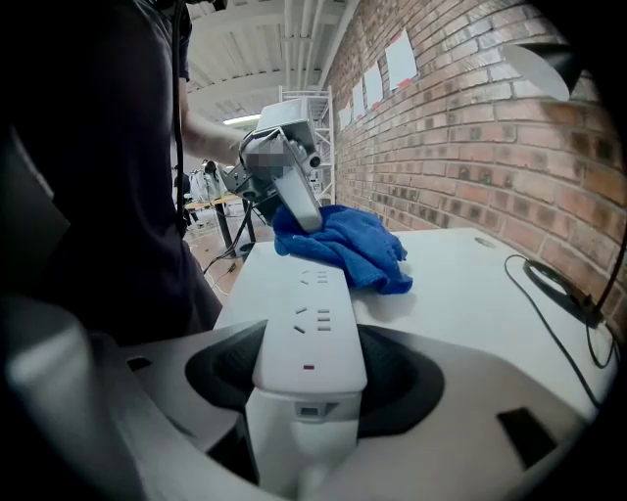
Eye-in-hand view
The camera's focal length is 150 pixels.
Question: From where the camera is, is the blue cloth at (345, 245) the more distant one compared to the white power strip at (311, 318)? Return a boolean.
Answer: True

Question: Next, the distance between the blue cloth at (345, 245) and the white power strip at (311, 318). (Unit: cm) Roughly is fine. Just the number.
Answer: 8

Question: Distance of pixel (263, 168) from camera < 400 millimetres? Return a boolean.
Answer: True

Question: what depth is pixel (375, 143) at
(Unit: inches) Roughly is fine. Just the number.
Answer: 30

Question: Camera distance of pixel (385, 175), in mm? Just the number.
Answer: 746

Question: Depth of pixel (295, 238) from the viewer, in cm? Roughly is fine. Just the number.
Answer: 15

